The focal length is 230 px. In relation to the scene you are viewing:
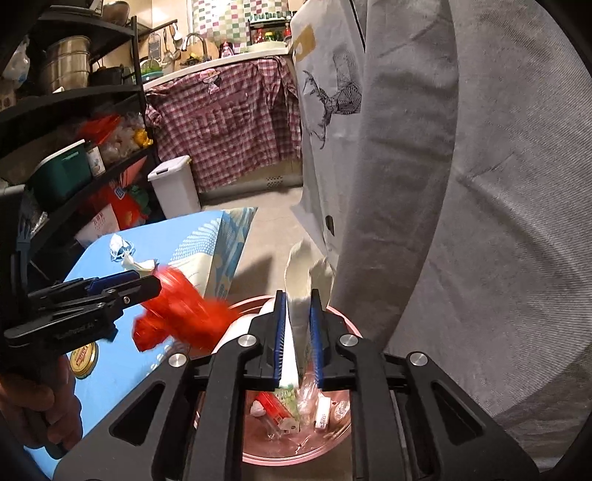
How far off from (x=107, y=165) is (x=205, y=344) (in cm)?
97.7

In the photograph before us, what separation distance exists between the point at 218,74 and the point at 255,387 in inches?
49.33

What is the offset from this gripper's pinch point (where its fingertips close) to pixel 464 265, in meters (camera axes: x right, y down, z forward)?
(0.142, -0.017, 0.024)

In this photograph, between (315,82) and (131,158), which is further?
(131,158)

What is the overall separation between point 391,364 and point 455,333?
0.151 m

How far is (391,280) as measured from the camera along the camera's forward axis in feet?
0.912

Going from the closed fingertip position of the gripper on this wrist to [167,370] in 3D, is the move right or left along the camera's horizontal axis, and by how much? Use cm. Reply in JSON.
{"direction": "left", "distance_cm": 4.2}

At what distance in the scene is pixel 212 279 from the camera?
15.03 inches

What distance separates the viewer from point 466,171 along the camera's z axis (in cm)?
13.8

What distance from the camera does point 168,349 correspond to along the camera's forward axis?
23.2cm

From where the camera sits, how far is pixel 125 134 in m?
0.842

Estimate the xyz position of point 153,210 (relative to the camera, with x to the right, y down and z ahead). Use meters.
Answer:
(-0.795, -0.179, 1.086)

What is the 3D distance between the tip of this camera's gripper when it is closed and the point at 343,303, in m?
0.256

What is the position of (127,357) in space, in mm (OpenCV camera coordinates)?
(-234, 160, 221)

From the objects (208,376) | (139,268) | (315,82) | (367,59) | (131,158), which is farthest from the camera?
(131,158)

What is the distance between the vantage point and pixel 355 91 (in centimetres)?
28.6

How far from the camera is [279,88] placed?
3.007 feet

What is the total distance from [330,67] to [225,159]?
3.107 feet

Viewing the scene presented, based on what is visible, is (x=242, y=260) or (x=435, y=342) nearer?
(x=435, y=342)

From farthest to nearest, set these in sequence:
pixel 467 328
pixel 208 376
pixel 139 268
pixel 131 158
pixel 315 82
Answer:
pixel 131 158, pixel 315 82, pixel 139 268, pixel 467 328, pixel 208 376

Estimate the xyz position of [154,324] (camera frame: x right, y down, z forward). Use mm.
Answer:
(-136, 79, 177)

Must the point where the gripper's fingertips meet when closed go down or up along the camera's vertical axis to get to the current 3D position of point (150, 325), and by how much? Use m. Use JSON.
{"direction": "down", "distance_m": 0.043}

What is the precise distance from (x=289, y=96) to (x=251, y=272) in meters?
0.850

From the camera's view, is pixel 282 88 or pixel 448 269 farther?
pixel 282 88

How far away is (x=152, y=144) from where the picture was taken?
38.26 inches

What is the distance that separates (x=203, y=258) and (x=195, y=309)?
19.9cm

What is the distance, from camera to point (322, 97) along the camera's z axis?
14.31 inches
